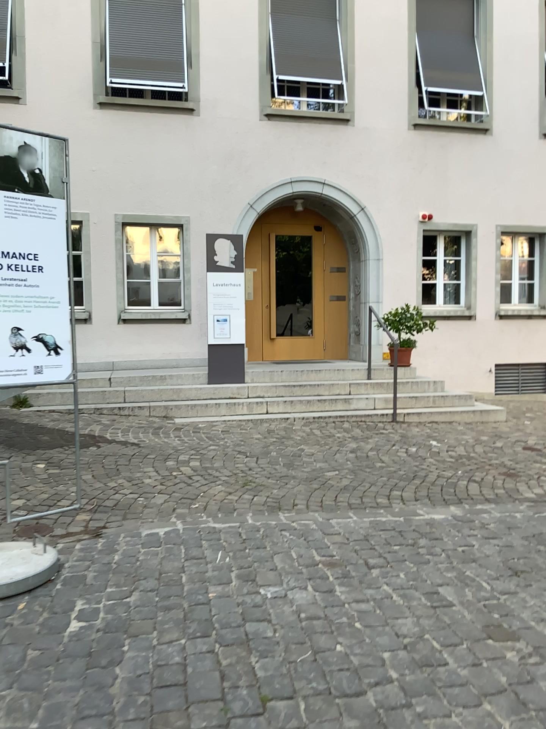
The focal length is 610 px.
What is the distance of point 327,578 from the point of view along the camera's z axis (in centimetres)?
309

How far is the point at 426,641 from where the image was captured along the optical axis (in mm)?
2459

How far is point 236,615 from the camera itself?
2641mm

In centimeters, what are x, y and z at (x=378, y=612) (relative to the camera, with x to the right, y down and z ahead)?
(47, 114, 270)

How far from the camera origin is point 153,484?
4.75 metres

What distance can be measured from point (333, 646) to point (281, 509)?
1920mm

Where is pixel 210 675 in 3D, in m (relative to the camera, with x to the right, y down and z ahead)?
(-0.22, 1.14, 2.17)

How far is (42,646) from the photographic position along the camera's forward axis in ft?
7.70

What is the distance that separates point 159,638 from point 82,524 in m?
1.58

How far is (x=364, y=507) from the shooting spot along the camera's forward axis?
4441 mm

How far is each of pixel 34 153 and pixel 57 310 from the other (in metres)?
0.81

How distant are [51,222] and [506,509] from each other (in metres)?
3.60

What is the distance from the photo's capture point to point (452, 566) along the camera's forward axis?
3289 millimetres

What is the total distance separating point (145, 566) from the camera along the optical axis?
3170 mm

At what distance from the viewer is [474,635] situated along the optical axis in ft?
8.28

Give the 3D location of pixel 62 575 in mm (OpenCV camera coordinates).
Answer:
(-1052, 1099, 3045)
